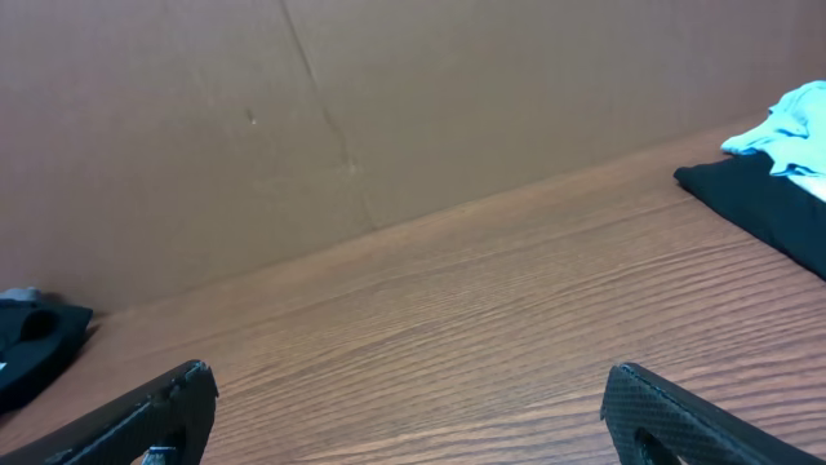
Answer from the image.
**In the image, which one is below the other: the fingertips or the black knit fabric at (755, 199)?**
The fingertips.

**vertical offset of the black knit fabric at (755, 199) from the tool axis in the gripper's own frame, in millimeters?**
65 mm down.

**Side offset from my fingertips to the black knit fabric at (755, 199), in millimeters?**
325 mm to the right.

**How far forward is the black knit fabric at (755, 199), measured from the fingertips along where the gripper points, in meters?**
0.299 m.

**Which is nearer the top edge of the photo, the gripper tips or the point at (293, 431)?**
The gripper tips.

